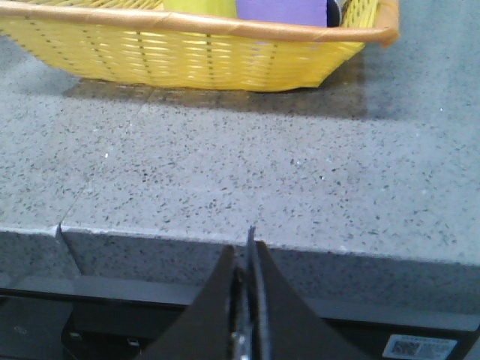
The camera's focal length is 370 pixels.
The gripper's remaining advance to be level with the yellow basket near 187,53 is 0.15 meters.
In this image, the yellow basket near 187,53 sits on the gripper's left.
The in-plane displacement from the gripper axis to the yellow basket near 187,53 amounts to 0.04 meters to the left and 0.06 meters up.
